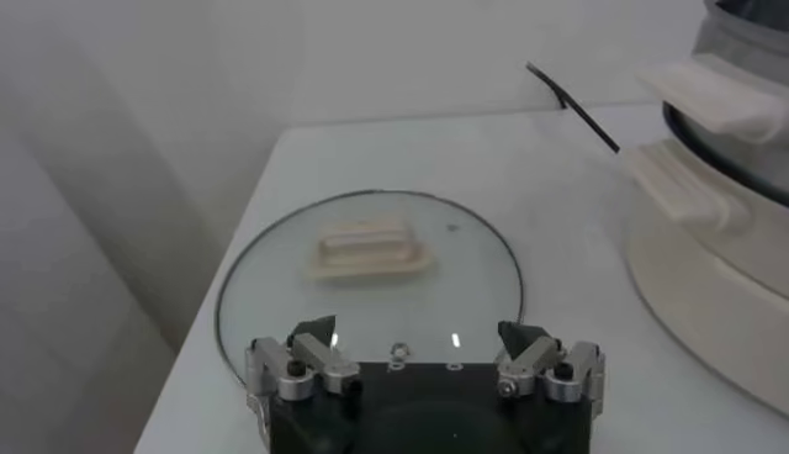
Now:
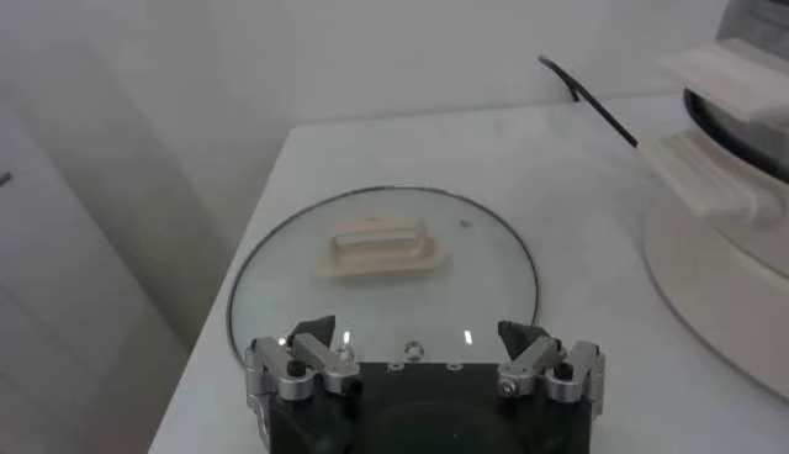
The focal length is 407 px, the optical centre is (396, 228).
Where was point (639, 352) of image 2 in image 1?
[619, 353]
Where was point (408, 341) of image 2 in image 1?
[395, 342]
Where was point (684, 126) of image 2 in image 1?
[662, 135]
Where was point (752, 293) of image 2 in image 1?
[725, 296]
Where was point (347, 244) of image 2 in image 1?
[335, 247]
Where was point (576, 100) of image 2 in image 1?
[563, 108]
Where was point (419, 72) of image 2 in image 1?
[409, 77]
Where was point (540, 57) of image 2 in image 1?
[528, 65]
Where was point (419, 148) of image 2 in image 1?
[409, 152]
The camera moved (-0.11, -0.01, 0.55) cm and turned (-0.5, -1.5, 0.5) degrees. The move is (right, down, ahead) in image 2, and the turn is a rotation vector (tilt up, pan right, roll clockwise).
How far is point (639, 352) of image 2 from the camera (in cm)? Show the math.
Same point in image 1: (619, 353)
Lens distortion: small
Corrected for the turn = (619, 353) rotated by (0.5, 1.5, -0.5) degrees = (634, 349)
Disparity in x = 634 − 639 = -5 px, too small to triangulate
Estimated depth ≈ 29.4 cm
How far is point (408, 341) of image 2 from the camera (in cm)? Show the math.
Same point in image 1: (395, 342)
Lens distortion: small
Corrected for the turn = (395, 342) rotated by (0.5, 1.5, -0.5) degrees = (407, 338)
Disparity in y = 338 − 341 = -3 px, too small to triangulate
Estimated depth ≈ 31.4 cm
